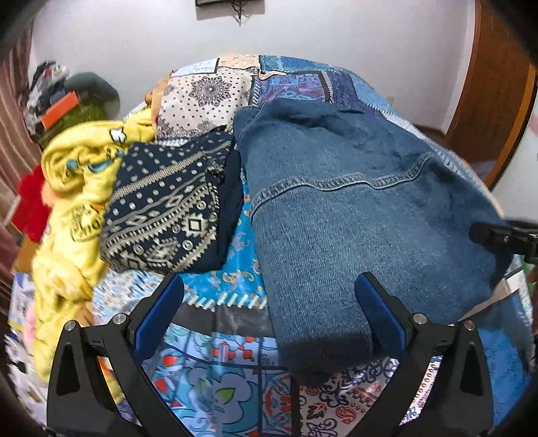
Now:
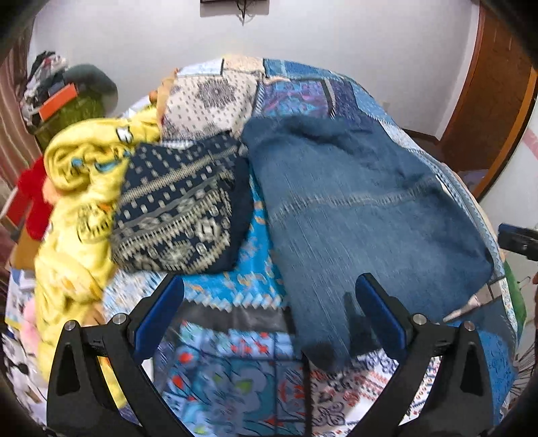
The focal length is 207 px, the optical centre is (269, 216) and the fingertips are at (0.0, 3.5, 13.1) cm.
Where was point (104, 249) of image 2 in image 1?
[95, 248]
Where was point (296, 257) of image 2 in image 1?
[272, 248]
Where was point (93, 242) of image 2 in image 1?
[85, 241]
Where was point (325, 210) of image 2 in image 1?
[308, 195]
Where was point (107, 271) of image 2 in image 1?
[97, 269]
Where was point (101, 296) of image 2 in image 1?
[91, 295]
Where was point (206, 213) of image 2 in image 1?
[194, 209]
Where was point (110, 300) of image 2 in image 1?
[99, 299]
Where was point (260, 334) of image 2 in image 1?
[244, 338]
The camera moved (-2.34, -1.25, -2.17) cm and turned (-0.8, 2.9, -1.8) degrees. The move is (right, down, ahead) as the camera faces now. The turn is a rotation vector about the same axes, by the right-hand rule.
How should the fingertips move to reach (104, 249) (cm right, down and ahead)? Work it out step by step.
Match in image 1: (95, 248)
Lens distortion: too large to triangulate
Estimated depth ≈ 22.3 cm
Right of the camera ≈ -23.7 cm
Down from the camera ≈ 4.7 cm
From the fingertips = (right, down, depth) - fingertips = (-23.7, 4.7, 22.3) - (0.0, 3.5, 13.1) = (-23.7, 1.2, 9.2) cm
Between the fingers? no
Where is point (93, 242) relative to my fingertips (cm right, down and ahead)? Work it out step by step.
Match in image 1: (85, 241)
Lens distortion: too large to triangulate
Estimated depth ≈ 21.6 cm
Right of the camera ≈ -25.4 cm
Down from the camera ≈ 3.7 cm
From the fingertips = (right, down, depth) - fingertips = (-25.4, 3.7, 21.6) - (0.0, 3.5, 13.1) = (-25.4, 0.2, 8.5) cm
Between the fingers? no
